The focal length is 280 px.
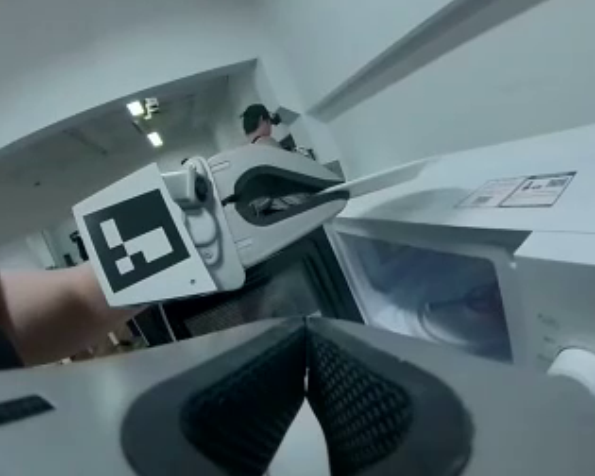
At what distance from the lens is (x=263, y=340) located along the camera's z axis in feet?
0.336

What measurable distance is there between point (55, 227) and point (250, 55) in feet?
15.729

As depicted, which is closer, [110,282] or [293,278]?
[110,282]

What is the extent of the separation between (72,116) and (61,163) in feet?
11.306

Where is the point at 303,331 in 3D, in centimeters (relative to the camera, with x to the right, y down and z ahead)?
(0.2, 3.7, 11.2)

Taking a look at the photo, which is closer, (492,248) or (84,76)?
(492,248)

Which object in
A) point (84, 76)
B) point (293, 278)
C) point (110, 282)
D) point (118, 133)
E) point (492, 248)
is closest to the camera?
point (110, 282)

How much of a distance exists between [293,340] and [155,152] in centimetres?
564.8

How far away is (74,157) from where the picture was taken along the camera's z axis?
432.1 centimetres

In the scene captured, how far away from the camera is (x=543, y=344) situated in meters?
0.148

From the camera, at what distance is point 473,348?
330mm

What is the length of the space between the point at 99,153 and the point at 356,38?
198.81 inches

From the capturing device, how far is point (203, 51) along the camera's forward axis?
2122 millimetres

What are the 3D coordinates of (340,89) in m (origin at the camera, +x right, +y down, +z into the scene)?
(0.315, -1.081, 1.883)

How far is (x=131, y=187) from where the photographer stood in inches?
6.64

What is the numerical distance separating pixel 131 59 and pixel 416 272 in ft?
8.644

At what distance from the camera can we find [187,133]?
4.943 m

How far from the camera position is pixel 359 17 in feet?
4.242

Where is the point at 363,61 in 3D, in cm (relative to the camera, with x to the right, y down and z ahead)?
(39.6, -105.4, 147.2)

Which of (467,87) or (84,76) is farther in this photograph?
(84,76)

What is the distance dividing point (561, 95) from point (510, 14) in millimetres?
395

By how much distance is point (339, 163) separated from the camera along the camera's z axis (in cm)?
216.2

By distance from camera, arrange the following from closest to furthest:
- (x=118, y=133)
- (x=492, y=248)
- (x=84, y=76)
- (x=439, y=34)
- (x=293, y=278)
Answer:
(x=492, y=248), (x=293, y=278), (x=439, y=34), (x=84, y=76), (x=118, y=133)
